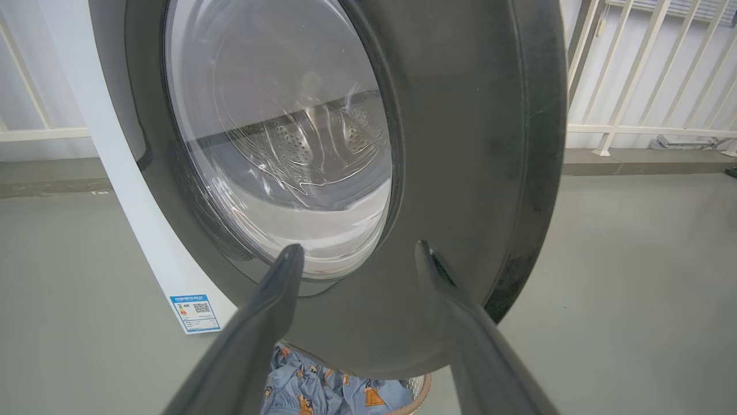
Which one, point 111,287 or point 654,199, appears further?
point 654,199

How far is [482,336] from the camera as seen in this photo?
0.069 m

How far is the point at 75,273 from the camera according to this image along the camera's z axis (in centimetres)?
70.9

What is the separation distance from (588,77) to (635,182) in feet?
1.834

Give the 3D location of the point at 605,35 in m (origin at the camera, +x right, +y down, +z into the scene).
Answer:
(1.072, -0.756, 1.224)

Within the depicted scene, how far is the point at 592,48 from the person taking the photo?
4.123 feet

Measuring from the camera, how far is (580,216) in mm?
1045

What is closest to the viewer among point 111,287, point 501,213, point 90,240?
point 501,213

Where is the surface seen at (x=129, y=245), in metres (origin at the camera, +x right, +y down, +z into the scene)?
(-0.710, 0.128, 0.820)

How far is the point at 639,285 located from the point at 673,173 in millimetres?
1173

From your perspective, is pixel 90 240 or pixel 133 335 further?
pixel 90 240

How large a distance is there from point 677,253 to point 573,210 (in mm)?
327

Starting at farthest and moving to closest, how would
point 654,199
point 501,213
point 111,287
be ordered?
1. point 654,199
2. point 111,287
3. point 501,213

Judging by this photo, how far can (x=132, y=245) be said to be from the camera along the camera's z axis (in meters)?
0.816

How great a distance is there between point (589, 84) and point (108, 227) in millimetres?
2082

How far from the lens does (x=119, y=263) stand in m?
0.750

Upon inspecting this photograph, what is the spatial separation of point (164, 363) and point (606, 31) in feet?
6.361

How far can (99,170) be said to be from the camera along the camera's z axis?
113.2 centimetres

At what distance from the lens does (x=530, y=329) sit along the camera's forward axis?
0.616 meters

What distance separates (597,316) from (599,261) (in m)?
0.246

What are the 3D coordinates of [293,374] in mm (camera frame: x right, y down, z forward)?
(-119, 276, 449)

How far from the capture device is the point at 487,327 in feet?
0.230

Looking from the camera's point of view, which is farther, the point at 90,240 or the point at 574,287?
the point at 90,240
